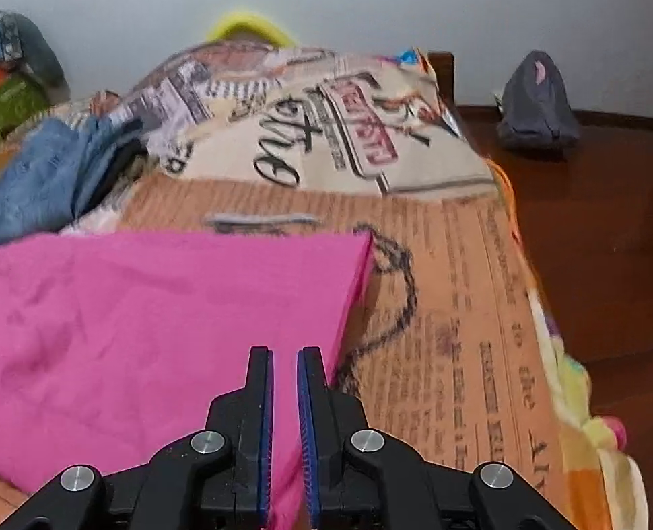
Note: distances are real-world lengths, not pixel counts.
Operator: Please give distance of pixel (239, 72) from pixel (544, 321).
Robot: Looks like 710 mm.
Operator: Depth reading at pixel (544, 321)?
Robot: Depth: 323 mm.
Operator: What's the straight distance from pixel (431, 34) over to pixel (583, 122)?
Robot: Around 872 mm.
